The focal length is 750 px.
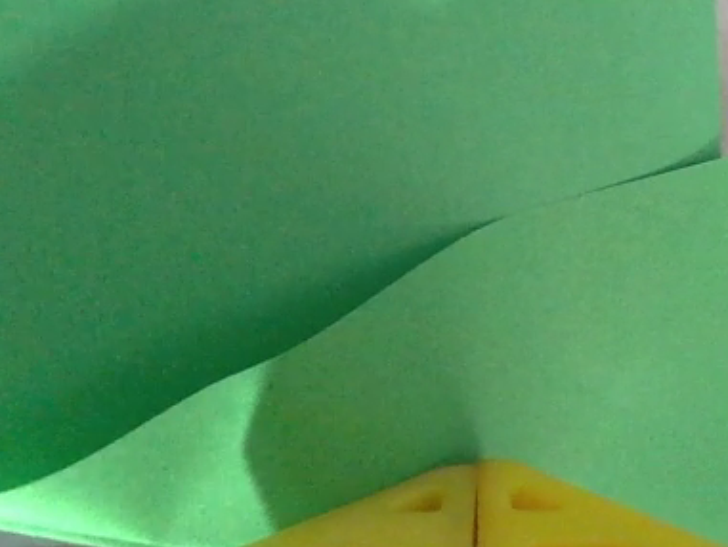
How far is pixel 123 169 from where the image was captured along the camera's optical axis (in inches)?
2.56

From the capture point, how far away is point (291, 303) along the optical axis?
0.242 ft

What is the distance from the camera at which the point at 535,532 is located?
2.81 inches

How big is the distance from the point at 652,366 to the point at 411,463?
37mm

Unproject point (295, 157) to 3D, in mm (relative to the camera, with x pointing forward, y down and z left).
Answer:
(69, -11, 6)

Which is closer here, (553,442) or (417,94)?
(417,94)

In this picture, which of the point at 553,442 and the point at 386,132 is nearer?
the point at 386,132

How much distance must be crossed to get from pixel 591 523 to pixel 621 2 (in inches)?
2.19

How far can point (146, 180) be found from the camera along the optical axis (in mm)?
66

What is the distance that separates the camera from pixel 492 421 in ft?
0.292

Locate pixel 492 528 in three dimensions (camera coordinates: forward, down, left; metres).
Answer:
(0.073, 0.024, -0.012)

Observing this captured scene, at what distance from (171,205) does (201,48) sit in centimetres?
1.4

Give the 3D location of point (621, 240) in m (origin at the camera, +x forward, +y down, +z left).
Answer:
(0.089, -0.004, -0.032)

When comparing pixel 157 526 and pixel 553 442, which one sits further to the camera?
pixel 553 442

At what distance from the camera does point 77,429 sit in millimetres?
70

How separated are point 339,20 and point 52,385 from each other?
40 mm

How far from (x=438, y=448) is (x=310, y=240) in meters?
0.031

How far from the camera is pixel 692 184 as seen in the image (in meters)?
0.093

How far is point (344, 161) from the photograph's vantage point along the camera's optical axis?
0.071 metres

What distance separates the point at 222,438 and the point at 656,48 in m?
0.064

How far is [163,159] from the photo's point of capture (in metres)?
0.066
